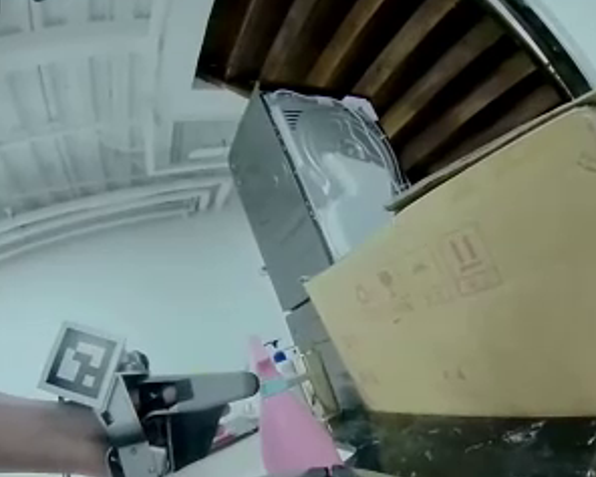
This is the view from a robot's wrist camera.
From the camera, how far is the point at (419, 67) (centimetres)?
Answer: That's 175.5 centimetres.
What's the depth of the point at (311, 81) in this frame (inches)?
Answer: I'd estimate 77.9 inches.
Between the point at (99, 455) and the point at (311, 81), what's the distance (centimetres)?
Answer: That's roughly 216.4 centimetres.
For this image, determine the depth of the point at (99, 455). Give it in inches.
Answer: It's 8.3 inches away.
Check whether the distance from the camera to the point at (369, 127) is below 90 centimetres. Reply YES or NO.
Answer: NO
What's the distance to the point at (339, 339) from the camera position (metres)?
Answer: Maybe 0.539 metres.
